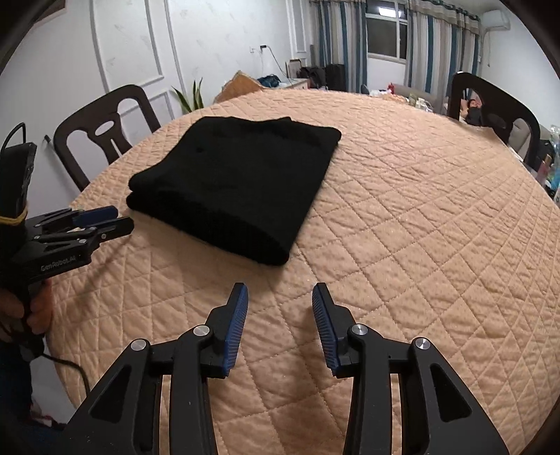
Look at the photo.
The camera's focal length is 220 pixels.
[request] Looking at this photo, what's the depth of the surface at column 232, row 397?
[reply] 9.2 cm, roughly.
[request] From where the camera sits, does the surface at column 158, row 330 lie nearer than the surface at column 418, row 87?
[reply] yes
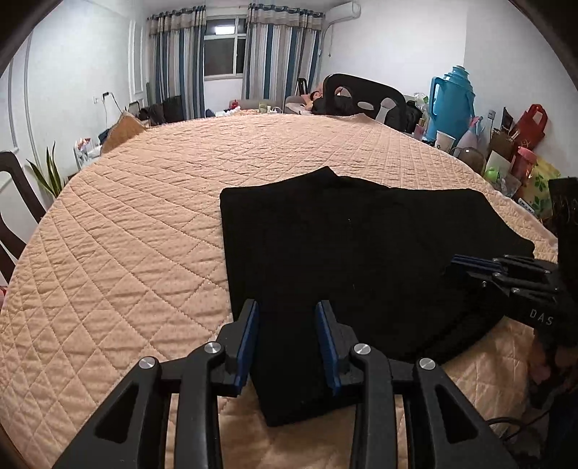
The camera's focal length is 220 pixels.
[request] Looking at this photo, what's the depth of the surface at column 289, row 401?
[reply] 9.0 cm, roughly.
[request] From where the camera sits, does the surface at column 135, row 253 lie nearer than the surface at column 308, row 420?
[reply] no
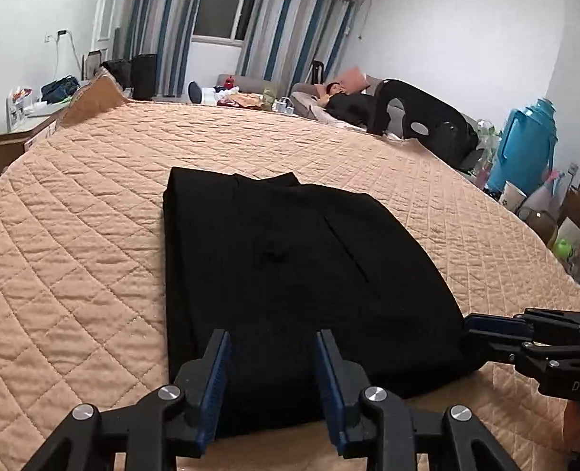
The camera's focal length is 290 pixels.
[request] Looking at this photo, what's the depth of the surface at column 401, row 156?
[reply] 61.9 cm, roughly.
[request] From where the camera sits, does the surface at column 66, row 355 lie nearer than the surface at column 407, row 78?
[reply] yes
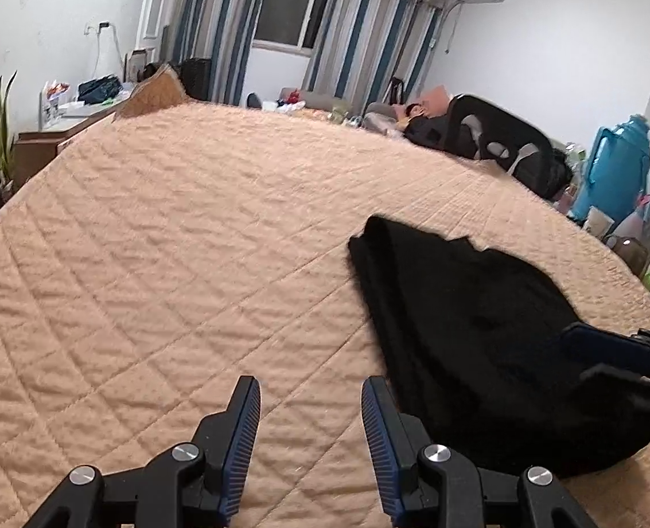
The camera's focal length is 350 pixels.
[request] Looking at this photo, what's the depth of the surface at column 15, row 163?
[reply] 118.4 cm, roughly.
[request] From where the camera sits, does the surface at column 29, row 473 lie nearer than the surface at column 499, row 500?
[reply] no
